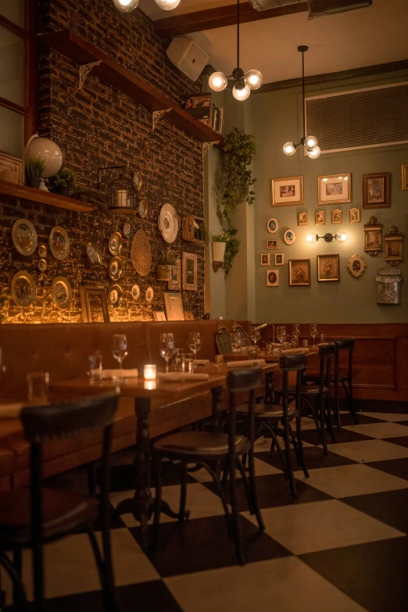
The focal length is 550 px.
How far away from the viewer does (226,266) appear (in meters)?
8.23

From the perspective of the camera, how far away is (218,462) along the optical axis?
283 centimetres

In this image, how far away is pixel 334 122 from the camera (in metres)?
8.05

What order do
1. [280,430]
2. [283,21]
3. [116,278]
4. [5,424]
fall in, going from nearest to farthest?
[5,424], [280,430], [116,278], [283,21]

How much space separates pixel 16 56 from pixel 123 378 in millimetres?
3135

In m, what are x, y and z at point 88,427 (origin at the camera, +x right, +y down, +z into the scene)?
(-0.35, 0.37, 1.70)

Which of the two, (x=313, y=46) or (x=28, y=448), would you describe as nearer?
(x=28, y=448)

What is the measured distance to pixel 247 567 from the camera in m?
2.47

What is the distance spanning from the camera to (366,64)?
25.6ft

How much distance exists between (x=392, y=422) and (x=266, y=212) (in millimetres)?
3736

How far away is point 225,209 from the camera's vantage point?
8016 millimetres

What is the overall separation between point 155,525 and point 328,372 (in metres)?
2.71

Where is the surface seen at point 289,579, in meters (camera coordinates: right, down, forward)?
(0.36, 1.16, 2.35)

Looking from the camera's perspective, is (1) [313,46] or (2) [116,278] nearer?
(2) [116,278]

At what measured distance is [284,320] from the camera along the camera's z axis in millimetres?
8266

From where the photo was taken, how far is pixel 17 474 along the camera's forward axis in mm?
2580

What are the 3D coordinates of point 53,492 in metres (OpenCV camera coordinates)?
(-0.56, 0.69, 2.06)

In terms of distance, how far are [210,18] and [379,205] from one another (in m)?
3.36

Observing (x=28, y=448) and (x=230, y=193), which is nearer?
(x=28, y=448)

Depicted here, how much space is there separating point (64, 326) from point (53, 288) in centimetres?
68

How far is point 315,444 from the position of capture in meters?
4.98

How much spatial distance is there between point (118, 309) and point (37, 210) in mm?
1442

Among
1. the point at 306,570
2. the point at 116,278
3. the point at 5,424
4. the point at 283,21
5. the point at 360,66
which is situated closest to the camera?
the point at 5,424
